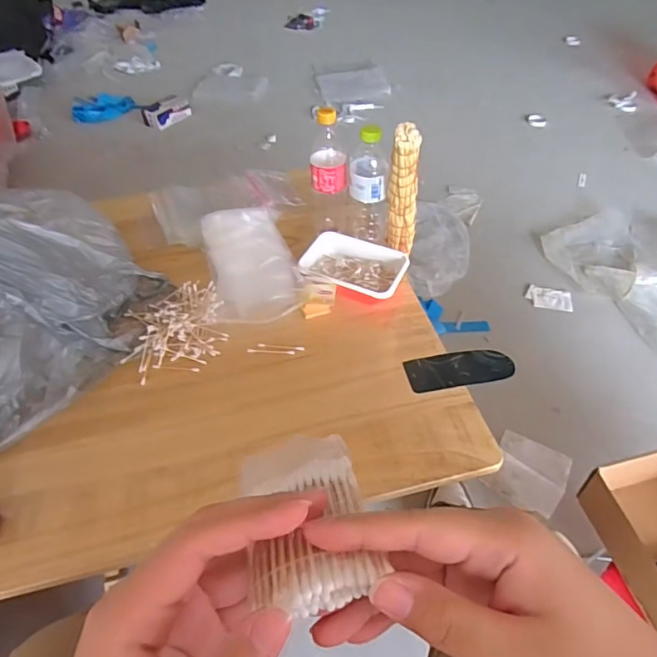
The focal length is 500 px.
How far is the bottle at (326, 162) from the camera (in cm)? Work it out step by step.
Endpoints: (328, 106), (327, 231)
Actual size ≈ 22.5 cm
Apparent size = √((328 - 327)² + (231 - 106)²) = 125 px
Distance = focal length · actual size / apparent size = 500 · 22.5 / 125 = 90.0 cm
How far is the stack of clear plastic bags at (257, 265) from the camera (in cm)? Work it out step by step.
Endpoints: (239, 208), (265, 322)
Actual size ≈ 20.7 cm
Apparent size = √((265 - 239)² + (322 - 208)²) = 117 px
Distance = focal length · actual size / apparent size = 500 · 20.7 / 117 = 88.5 cm
